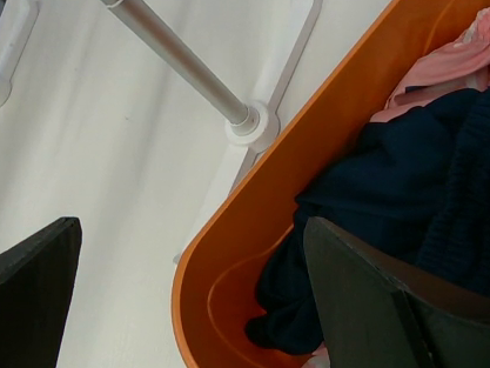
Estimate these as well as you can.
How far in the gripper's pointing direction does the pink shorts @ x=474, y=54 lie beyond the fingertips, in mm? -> About 211 millimetres along the axis.
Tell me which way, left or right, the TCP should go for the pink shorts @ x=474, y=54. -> The answer is right.
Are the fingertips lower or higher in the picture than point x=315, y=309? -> In the picture, the fingertips appear higher than point x=315, y=309.
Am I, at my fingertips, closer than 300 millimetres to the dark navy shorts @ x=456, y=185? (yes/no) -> Yes.
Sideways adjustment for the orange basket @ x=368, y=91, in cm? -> Close to 14.0 centimetres to the right.
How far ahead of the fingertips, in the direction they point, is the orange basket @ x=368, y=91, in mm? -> 201 millimetres forward.
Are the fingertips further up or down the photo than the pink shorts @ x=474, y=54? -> In the photo, the fingertips appear further down.
